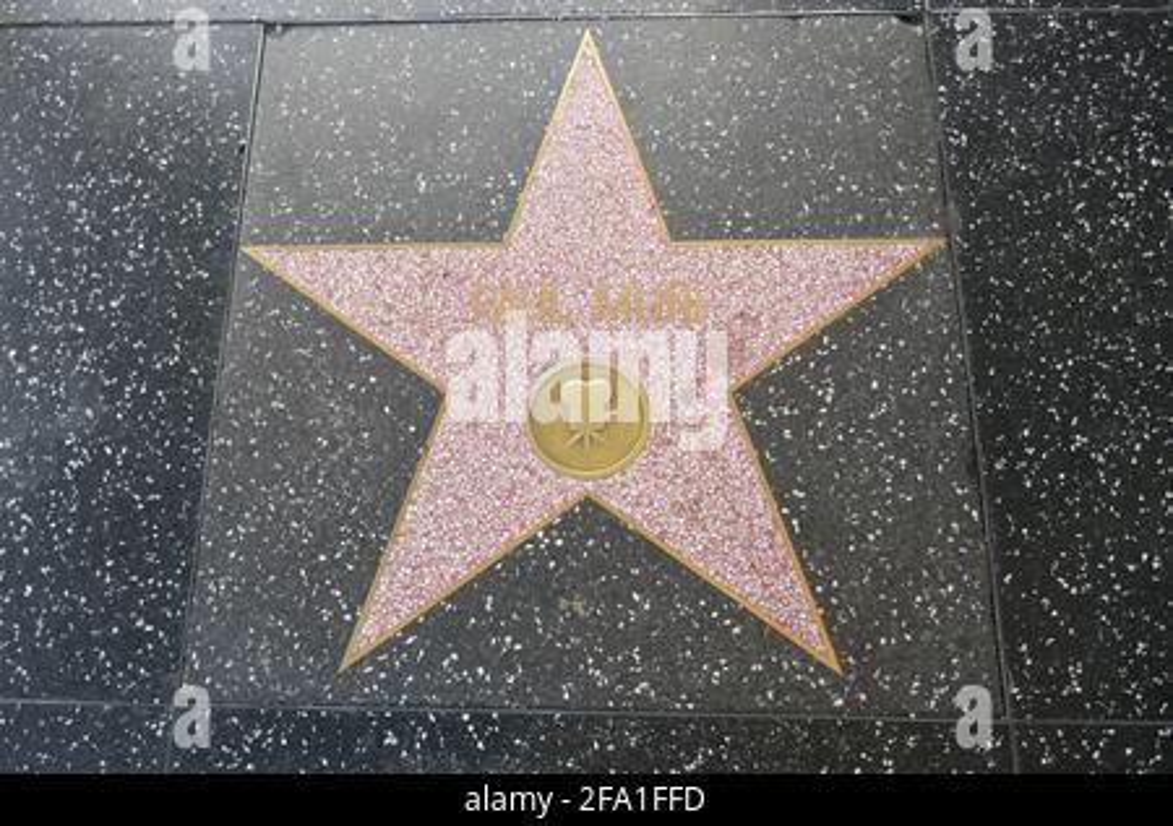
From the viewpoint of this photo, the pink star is 1.9m away.
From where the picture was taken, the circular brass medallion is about 1.8m away.
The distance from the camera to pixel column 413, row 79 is 2.0m.
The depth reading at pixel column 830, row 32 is 2.0m.
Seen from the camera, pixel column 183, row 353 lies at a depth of 1.9m.
